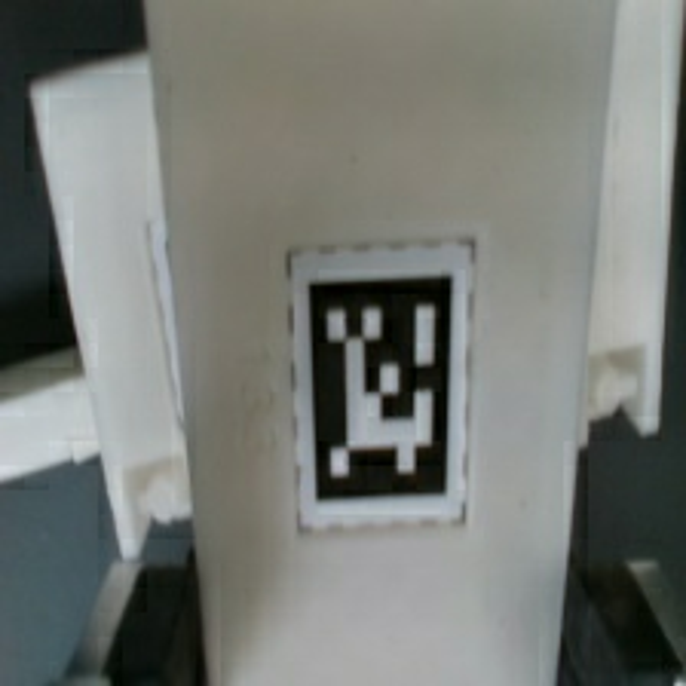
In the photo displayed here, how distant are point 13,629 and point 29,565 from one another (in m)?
0.025

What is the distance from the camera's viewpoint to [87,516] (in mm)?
239

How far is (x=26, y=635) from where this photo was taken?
249 mm

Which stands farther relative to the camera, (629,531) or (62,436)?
(629,531)

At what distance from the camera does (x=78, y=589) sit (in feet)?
0.803

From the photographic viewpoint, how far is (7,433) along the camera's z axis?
19.3cm

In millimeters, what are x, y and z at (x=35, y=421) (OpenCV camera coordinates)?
(-125, 19, 193)

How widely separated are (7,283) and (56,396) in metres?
0.062

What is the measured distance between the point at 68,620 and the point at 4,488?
0.159 ft

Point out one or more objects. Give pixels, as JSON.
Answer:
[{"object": "panel", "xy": [369, 369]}]

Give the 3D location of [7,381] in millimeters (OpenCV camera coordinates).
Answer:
(-144, 10, 205)

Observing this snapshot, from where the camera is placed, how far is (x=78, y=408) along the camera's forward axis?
19.3 cm

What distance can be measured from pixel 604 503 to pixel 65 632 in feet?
0.934

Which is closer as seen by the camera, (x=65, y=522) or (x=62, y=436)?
(x=62, y=436)

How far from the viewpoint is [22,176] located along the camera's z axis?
8.64 inches

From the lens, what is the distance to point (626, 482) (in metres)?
0.258

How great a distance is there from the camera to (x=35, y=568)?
0.242m
